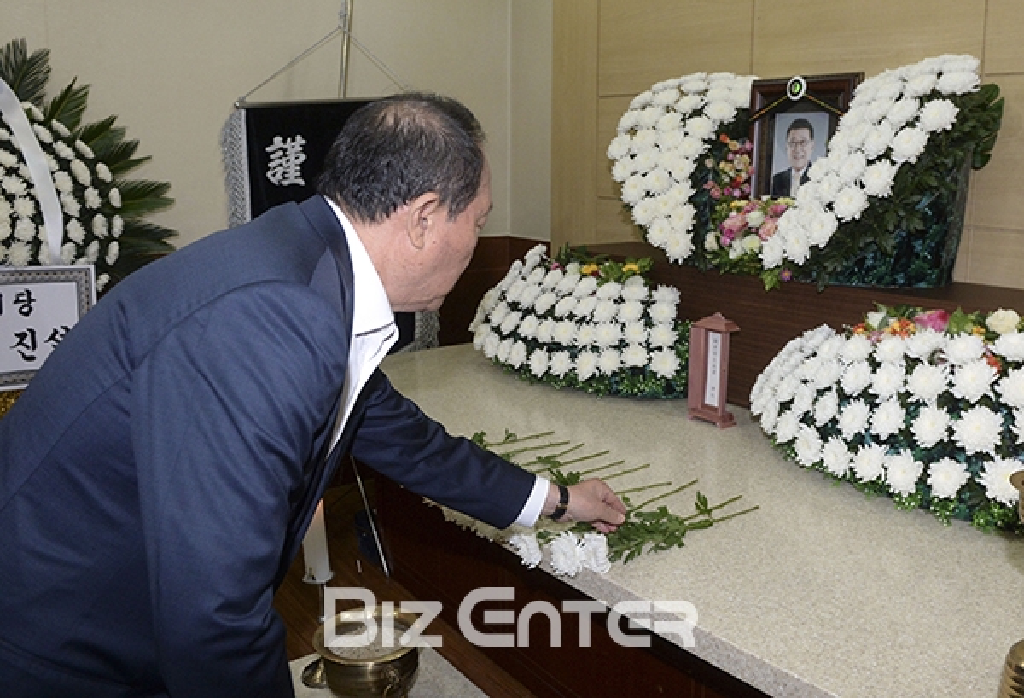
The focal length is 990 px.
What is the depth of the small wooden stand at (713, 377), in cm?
255.1
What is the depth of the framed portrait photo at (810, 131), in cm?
258.0
